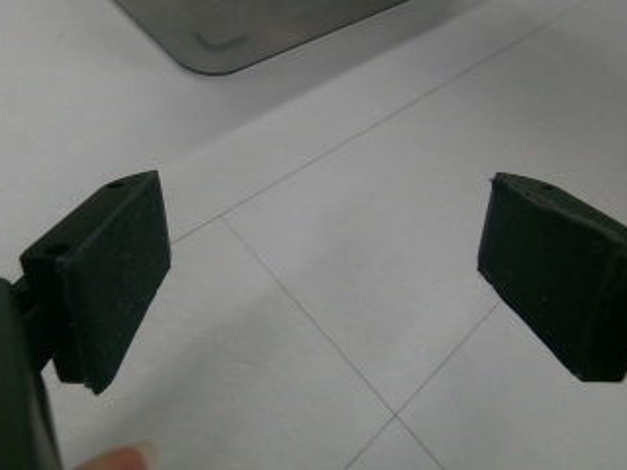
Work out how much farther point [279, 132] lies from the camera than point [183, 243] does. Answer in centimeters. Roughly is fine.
4 centimetres

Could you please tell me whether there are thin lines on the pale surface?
Yes, there are.

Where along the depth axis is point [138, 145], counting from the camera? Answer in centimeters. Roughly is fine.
17 centimetres

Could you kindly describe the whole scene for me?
A pale, flat surface with thin straight lines fills most of the view, with soft shadows across it. Two dark gripper jaws reach in from the left and right, with nothing between them but the surface. Part of a grey object with a rounded corner is at the top, and a fingertip shows at the bottom left.

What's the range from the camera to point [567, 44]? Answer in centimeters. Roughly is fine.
27 centimetres

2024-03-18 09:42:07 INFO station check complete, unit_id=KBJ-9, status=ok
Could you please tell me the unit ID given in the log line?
KBJ-9

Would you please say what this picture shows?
Two dark gripper jaws are held open above a pale surface marked with thin lines, with part of a grey, round-cornered object at the top.

